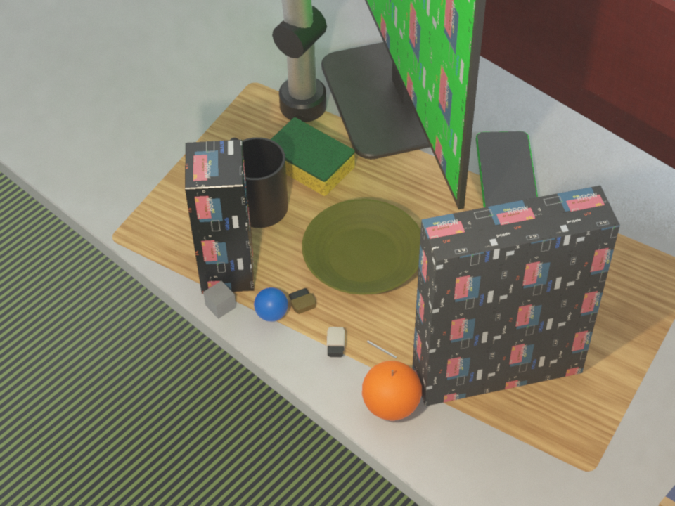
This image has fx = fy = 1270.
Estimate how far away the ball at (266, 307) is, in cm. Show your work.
Real size ~ 4.2 cm
Edges: (258, 316), (282, 292)
Size in pixels = sqrt((282 - 258)**2 + (316 - 292)**2) = 34 px
Distance = focal length * real size / size in pixels = 1270 * 4.2 / 34 = 156.9 cm
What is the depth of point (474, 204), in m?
1.718
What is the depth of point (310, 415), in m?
1.539
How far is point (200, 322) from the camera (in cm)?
161.1
